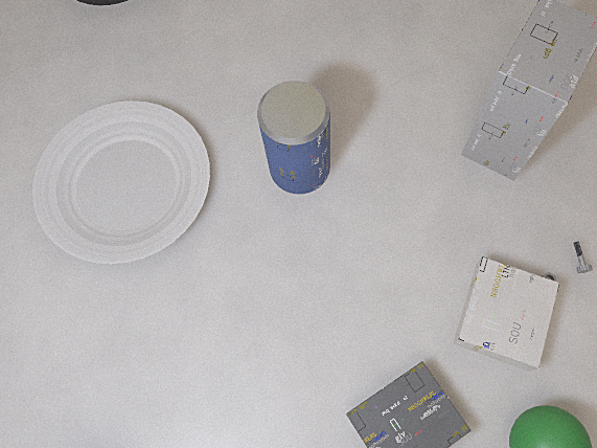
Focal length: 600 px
Compare the surface at x=27, y=357 with the box at x=533, y=86: which one is closer to the camera? Reply in plain English. Answer: From the camera's viewpoint, the closer of the surface at x=27, y=357 and the box at x=533, y=86 is the box at x=533, y=86.
Find the depth of the can at x=296, y=135. Reply in plain English. Answer: Relative to the camera, the can at x=296, y=135 sits at a depth of 0.532m.
Judging by depth only, is the surface at x=283, y=332 nearer to the viewer than the ball at x=550, y=441? Reply YES or NO. Answer: NO
What's the depth of the plate at x=120, y=182 in this frame? Reply in plain English. Answer: Relative to the camera, the plate at x=120, y=182 sits at a depth of 0.656m.
Give me the depth of the surface at x=70, y=151. Reply in plain English. Answer: From the lens, the surface at x=70, y=151 is about 0.663m away.
Compute the depth difference, the surface at x=213, y=142 minus the surface at x=514, y=353. Reply in plain English. Answer: The distance from the camera to the surface at x=213, y=142 exceeds that to the surface at x=514, y=353 by 0.122m.
